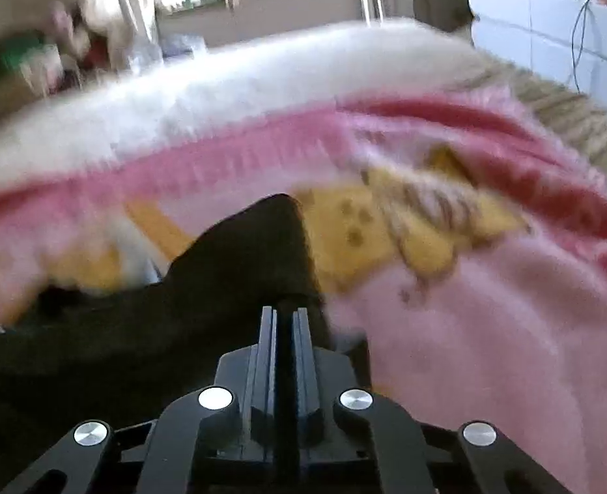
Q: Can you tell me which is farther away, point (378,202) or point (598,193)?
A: Point (378,202).
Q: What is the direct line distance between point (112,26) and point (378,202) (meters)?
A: About 2.414 m.
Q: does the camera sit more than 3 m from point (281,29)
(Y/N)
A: N.
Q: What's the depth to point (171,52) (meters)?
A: About 2.124 m.
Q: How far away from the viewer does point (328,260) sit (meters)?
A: About 0.320 m.
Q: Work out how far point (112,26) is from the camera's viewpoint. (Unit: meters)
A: About 1.981 m.
